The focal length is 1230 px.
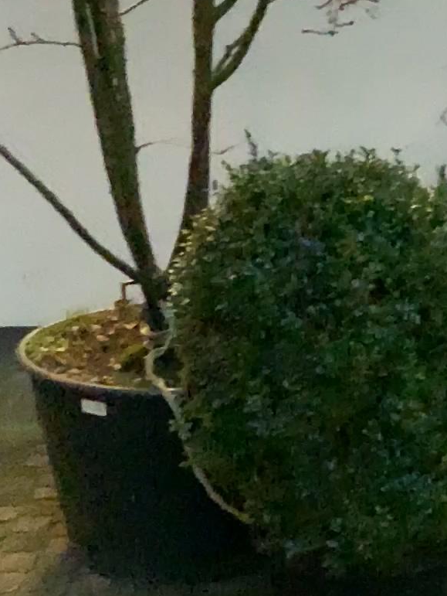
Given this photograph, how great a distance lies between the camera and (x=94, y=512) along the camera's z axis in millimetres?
2777

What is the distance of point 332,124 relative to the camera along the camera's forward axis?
14.2 feet

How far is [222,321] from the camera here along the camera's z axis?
2.12 metres

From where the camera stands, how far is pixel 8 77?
4.46m

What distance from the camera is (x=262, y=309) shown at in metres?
2.05

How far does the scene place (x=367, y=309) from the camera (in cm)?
202

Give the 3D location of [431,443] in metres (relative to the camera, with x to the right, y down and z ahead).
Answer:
(0.36, 0.25, 2.10)

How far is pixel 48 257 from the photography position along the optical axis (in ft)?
15.1

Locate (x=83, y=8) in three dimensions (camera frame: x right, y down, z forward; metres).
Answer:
(-0.26, -0.54, 2.36)

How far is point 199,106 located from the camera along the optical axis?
2.50 m

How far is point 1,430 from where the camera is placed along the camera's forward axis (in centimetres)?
384
